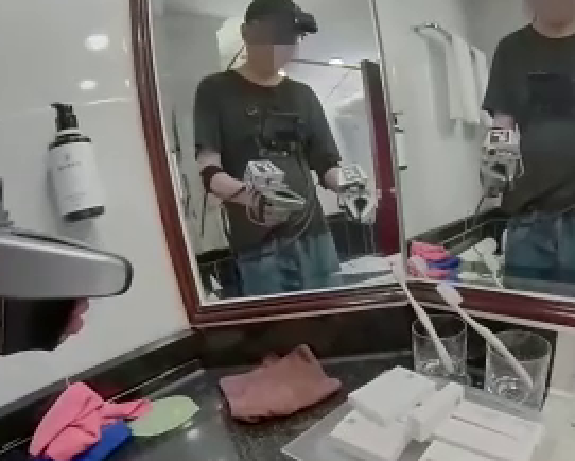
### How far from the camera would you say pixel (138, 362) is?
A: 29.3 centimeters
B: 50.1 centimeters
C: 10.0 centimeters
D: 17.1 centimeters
B

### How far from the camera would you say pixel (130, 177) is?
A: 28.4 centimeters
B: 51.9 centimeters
B

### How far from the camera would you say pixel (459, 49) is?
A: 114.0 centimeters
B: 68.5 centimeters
A

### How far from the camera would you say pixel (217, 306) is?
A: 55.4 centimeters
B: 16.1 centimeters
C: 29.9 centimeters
A

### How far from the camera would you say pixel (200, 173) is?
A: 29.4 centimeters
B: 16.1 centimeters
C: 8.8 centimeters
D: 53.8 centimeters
D

